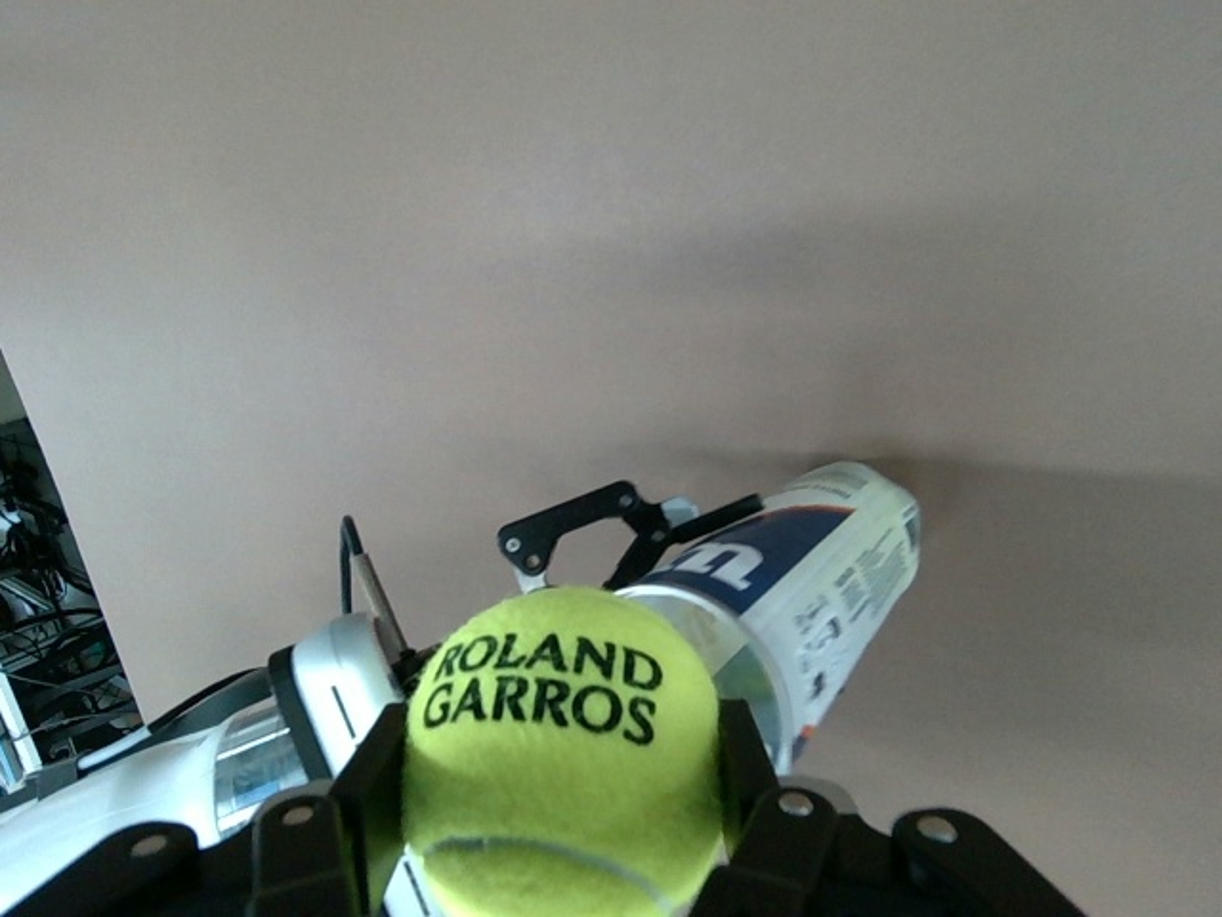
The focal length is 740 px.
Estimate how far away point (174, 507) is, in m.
0.862
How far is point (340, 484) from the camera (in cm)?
64.9
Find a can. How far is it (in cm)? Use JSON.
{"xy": [783, 597], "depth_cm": 21.2}
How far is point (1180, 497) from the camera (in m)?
0.303
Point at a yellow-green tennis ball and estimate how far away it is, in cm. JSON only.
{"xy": [562, 765], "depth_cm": 12.0}
